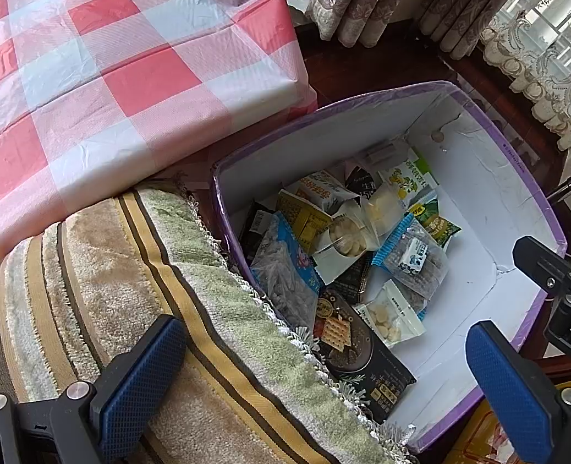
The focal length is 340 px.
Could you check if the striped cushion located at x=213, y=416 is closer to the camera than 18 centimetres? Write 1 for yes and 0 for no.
1

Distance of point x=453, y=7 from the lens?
About 112.2 centimetres from the camera.

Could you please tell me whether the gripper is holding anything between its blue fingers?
No, it isn't.

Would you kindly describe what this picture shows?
A gripper with blue pads is above a purple-rimmed white container of assorted small packets, beside striped fabric with a fringed edge and a red-and-white checked cloth.

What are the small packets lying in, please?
A white container with a purple rim

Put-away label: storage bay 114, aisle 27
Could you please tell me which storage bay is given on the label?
The label gives storage bay 114.

